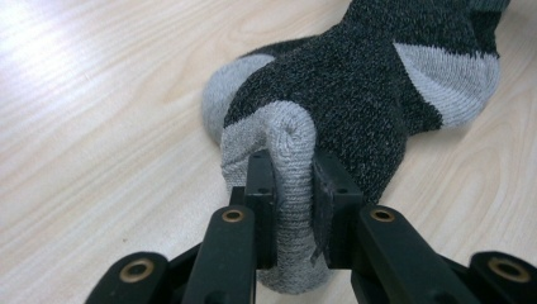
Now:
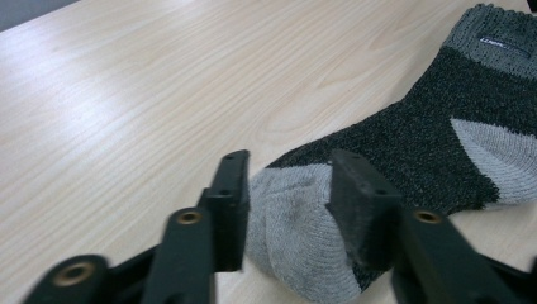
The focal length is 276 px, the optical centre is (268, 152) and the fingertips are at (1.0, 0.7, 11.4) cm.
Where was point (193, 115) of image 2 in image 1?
[161, 11]
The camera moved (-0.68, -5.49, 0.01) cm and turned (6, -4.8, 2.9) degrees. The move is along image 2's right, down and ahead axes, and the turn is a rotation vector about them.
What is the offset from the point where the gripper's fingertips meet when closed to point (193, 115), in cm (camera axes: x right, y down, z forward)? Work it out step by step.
In image 1: (161, 11)
Lens distortion: small
With the camera's turn undone = (161, 11) rotated by (-6, 4.8, -2.9) degrees = (185, 54)
Shift in y = 54 − 115 = -61 px
Pixels from centre = 54 − 152 = -98 px
Depth = (focal length × move down − pixels from centre × move ahead) ÷ shift = (276 × (-5.49) − (-98) × 0.01) ÷ (-61) = (-1515.24 − (-0.98)) ÷ (-61) = -1514.26 ÷ (-61) = 24.8 cm
Right of the camera = (x − centre x) × depth ÷ focal length = (193 − 268) × 24.8 ÷ 276 = -6.7 cm
Down from the camera = (y − centre y) × depth ÷ focal length = (115 − 152) × 24.8 ÷ 276 = -3.3 cm
From the fingertips = (right, down, depth) − fingertips = (-6.7, -3.3, 24.8) − (1.0, 0.7, 11.4) = (-7.7, -4.0, 13.4) cm
Is that point where the fingertips would close? no
